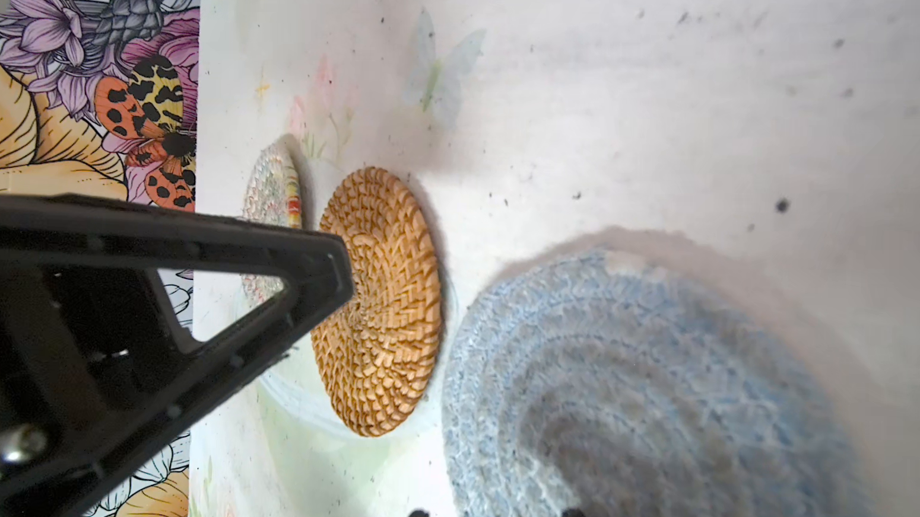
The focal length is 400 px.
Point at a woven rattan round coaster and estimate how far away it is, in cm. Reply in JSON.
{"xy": [376, 344], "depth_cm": 16.5}
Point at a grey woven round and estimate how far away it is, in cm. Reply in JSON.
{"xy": [625, 403], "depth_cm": 9.0}
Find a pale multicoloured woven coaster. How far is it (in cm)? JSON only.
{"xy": [273, 203], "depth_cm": 24.0}
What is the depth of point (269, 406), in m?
0.275
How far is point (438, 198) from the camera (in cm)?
14.3
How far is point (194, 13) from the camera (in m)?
0.434
